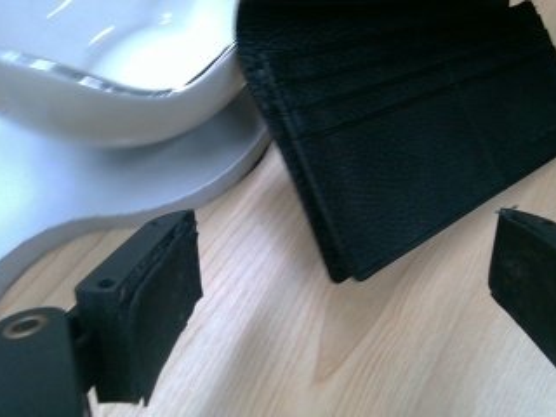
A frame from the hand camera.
Prompt: Could you check if the wallet at (x=423, y=131) is closer to the camera than 30cm?
A) No
B) Yes
Response: B)

Prompt: Along the viewing direction, how far away is the surface at (x=442, y=379)?
A) 7.4cm
B) 34.1cm
C) 3.5cm
D) 15.9cm
Response: D)

Prompt: Do you think the surface at (x=421, y=296) or the surface at (x=21, y=98) is closer to the camera?
A) the surface at (x=21, y=98)
B) the surface at (x=421, y=296)
Response: A)

Prompt: Quick one: depth of the surface at (x=306, y=165)?
A) 8.5cm
B) 13.6cm
C) 21.8cm
Response: B)

Prompt: i need the depth for the surface at (x=282, y=386)
A) 9.4cm
B) 15.9cm
C) 3.3cm
D) 5.5cm
Response: B)

Prompt: Find the depth of the surface at (x=223, y=264).
A) 8.2cm
B) 1.7cm
C) 3.7cm
D) 18.0cm
Response: D)

Prompt: If you measured straight from the wallet at (x=423, y=131) to the surface at (x=21, y=98) with a ruler, what would you get?
A) 47.0cm
B) 8.4cm
C) 26.5cm
D) 14.9cm
Response: D)

